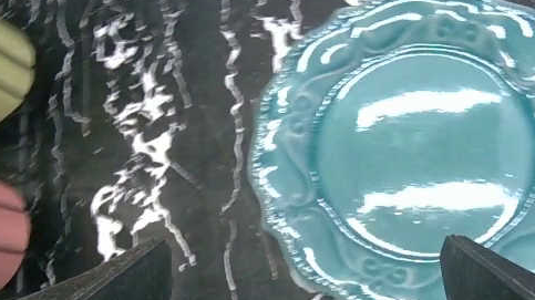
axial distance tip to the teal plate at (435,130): 5.2 inches
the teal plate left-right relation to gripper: right
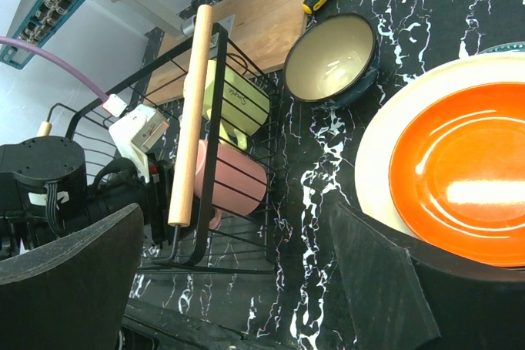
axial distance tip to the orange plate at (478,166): 4.1 inches
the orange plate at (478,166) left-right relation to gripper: right
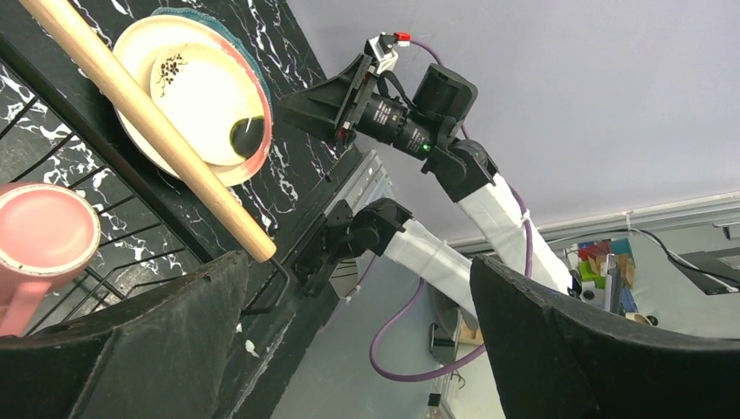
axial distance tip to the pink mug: 2.4 inches
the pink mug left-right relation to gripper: left
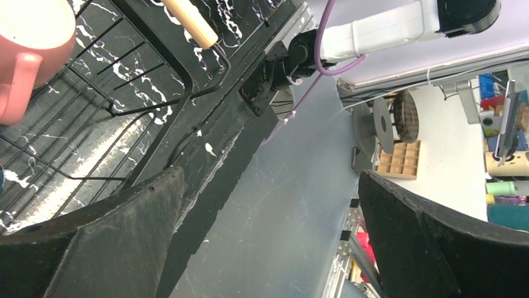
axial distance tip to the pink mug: 5.0 inches
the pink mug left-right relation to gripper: left
